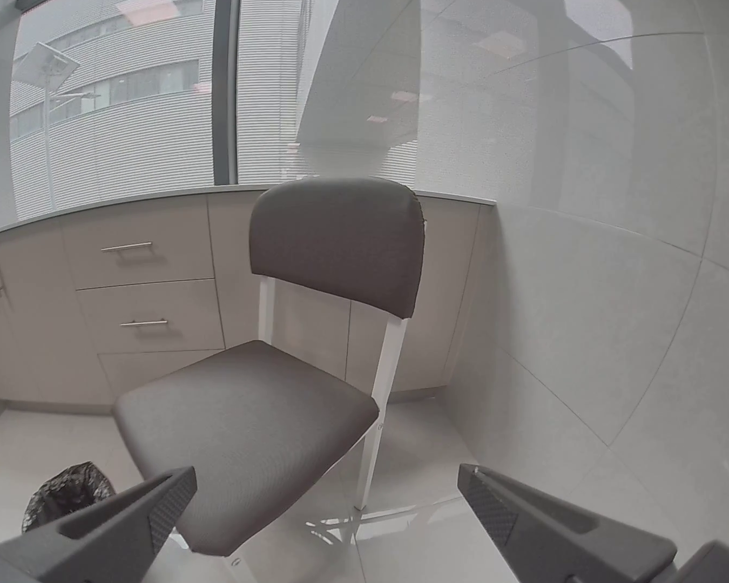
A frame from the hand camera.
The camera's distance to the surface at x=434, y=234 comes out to 79.9 centimeters.
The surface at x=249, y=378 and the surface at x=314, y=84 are 106.2 centimeters apart.
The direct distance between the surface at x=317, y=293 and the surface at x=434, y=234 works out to 37.3 centimeters.
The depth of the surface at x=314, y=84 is 93.7 centimeters.
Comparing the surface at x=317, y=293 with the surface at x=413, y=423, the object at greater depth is the surface at x=413, y=423.
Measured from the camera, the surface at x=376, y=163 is 113.5 centimeters away.
